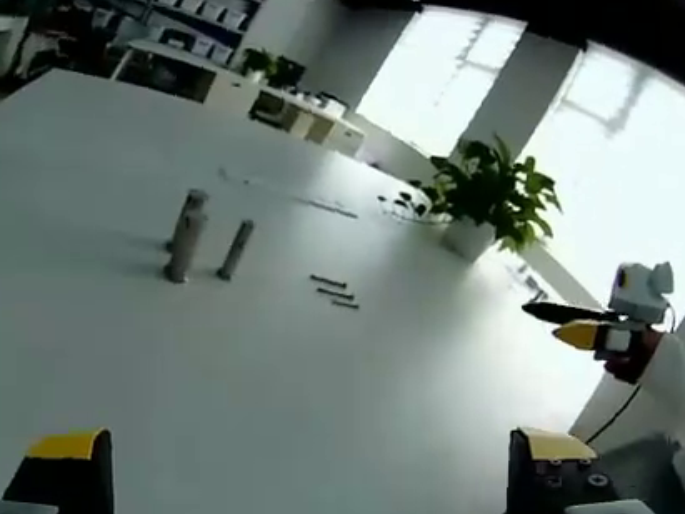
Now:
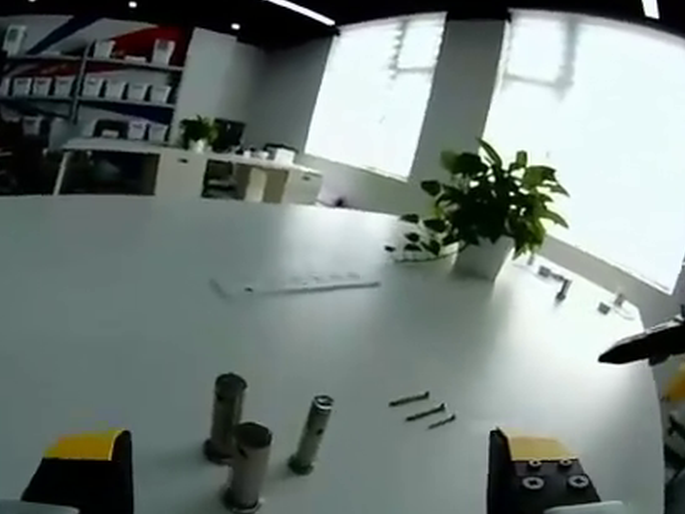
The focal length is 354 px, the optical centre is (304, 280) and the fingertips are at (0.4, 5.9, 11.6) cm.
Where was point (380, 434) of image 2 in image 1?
[293, 289]
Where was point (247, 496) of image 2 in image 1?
[177, 273]
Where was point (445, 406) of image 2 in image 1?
[355, 298]
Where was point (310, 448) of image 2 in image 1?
[233, 260]
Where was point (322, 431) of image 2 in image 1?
[244, 247]
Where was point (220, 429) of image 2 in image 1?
[176, 233]
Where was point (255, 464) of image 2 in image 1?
[187, 255]
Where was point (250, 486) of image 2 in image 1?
[181, 267]
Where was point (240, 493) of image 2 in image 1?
[174, 269]
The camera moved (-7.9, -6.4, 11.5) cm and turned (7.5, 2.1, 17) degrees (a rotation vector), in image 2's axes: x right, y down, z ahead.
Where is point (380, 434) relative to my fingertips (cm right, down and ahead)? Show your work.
Match in image 1: (293, 289)
Lens distortion: too large to triangulate
Estimated depth ≈ 26.9 cm
Right of the camera ≈ 6.3 cm
Down from the camera ≈ 12.8 cm
From the fingertips = (right, down, depth) − fingertips = (6.3, 12.8, 26.9) − (0.4, 5.9, 11.6) = (5.9, 6.9, 15.3) cm
Between the fingers? no
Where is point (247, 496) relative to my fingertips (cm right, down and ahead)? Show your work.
Match in image 1: (177, 273)
Lens distortion: too large to triangulate
Estimated depth ≈ 17.3 cm
Right of the camera ≈ -3.3 cm
Down from the camera ≈ 12.4 cm
From the fingertips = (right, down, depth) − fingertips = (-3.3, 12.4, 17.3) − (0.4, 5.9, 11.6) = (-3.7, 6.5, 5.7) cm
Between the fingers? no
